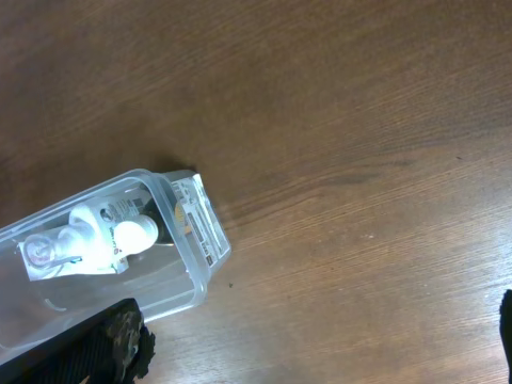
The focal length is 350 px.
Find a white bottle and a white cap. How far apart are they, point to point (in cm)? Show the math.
White bottle: at (108, 234), depth: about 31.4 cm
White cap: at (136, 233), depth: about 28.6 cm
Difference across the image: about 3.9 cm
Depth difference = 31.4 - 28.6 = 2.8 cm
Total distance = sqrt(difference across the image^2 + depth difference^2) = sqrt(3.9^2 + 2.8^2) = 4.8 cm
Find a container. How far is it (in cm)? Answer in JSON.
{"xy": [25, 309], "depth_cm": 47.9}
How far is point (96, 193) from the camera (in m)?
0.311
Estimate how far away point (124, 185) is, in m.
0.308
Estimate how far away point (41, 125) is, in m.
0.416
